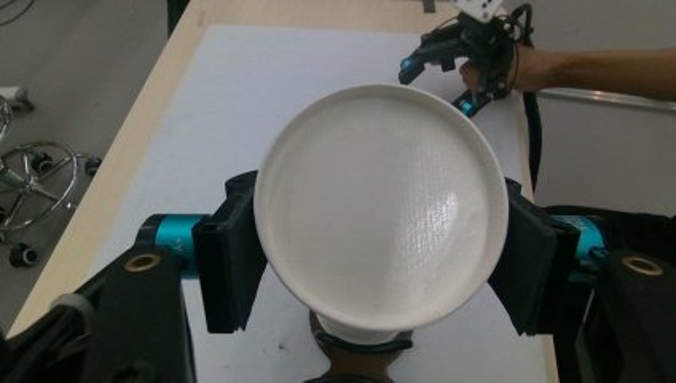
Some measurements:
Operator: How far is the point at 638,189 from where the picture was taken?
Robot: Approximately 106.5 cm.
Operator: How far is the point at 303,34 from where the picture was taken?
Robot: Approximately 57.7 cm.
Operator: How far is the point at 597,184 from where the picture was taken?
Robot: Approximately 108.0 cm.
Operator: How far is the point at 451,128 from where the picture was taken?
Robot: Approximately 8.4 cm.
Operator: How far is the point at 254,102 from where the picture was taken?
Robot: Approximately 50.9 cm.
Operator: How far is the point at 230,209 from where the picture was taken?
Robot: Approximately 8.1 cm.
